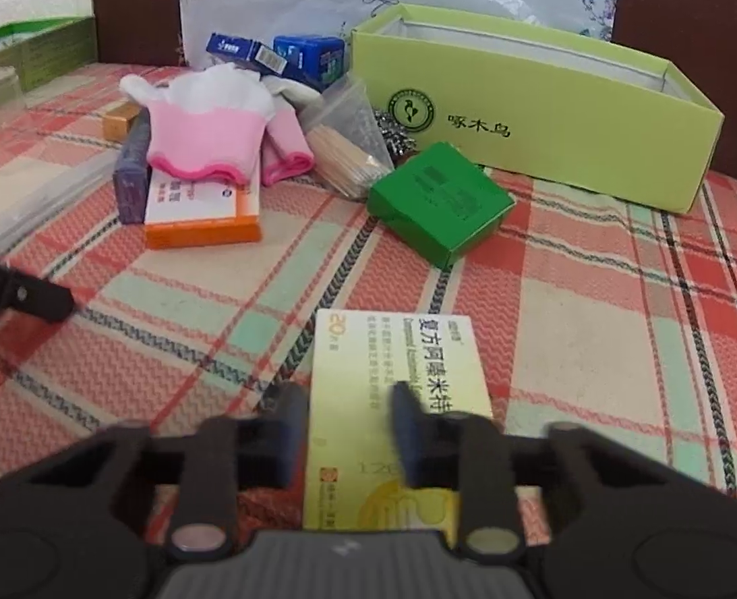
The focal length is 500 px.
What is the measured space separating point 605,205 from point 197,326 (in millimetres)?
286

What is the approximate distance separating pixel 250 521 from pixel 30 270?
0.652 ft

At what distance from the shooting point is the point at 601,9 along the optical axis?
379 millimetres

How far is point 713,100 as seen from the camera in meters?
0.387

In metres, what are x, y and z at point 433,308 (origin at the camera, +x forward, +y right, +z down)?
(0.240, 0.031, 0.004)

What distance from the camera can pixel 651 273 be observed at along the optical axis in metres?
0.279

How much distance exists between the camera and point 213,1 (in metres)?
0.485

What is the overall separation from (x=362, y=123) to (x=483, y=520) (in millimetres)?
288

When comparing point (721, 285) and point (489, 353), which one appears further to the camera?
point (721, 285)

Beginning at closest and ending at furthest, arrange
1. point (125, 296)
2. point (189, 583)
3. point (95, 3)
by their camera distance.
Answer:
1. point (189, 583)
2. point (125, 296)
3. point (95, 3)

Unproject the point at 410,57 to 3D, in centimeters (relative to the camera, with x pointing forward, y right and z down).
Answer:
(31.7, 3.0, -16.6)

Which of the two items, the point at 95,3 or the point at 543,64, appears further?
the point at 95,3

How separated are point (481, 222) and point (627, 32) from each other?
308 millimetres

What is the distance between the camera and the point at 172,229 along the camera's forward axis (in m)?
0.252

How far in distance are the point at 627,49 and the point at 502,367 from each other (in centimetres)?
36.7

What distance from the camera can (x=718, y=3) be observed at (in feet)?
1.077

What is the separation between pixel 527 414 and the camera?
196 millimetres

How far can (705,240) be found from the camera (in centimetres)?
31.4

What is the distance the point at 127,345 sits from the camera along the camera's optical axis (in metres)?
0.205

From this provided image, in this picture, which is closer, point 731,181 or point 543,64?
point 543,64

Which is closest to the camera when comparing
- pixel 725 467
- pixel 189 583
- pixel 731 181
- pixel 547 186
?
pixel 189 583

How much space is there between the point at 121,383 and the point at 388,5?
17.14 inches

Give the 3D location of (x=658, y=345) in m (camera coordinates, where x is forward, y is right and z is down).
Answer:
(0.232, 0.153, 0.025)
